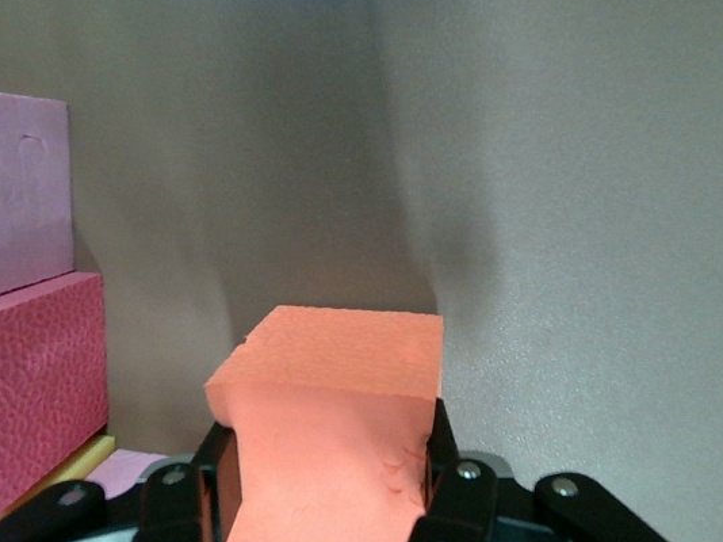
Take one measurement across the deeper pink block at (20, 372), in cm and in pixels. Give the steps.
Real size ≈ 6.3 cm
Opposite edges: (20, 289), (20, 496)
Size in pixels = 496 - 289 = 207 px
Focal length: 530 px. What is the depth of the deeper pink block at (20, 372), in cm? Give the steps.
Depth = focal length * real size / size in pixels = 530 * 6.3 / 207 = 16.1 cm
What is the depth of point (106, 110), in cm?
19.1
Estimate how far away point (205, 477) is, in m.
0.119
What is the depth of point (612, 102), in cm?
17.3
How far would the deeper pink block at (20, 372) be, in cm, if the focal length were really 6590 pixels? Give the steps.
Depth = focal length * real size / size in pixels = 6590 * 6.3 / 207 = 200.6 cm
